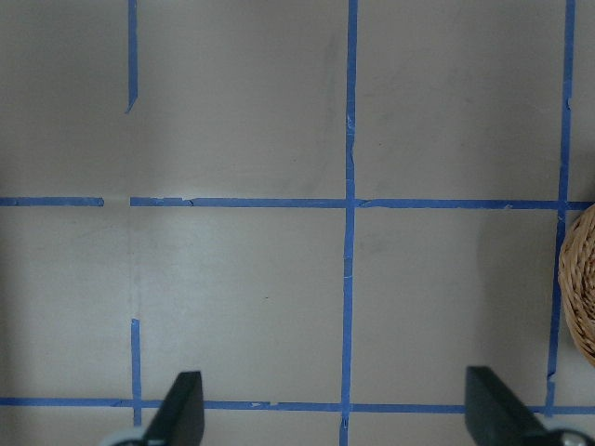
the light-brown woven wicker basket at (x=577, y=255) lateral displacement relative to the gripper = 10 in to the right
forward gap from the jaw tips along the tool axis to the light-brown woven wicker basket = 10 in
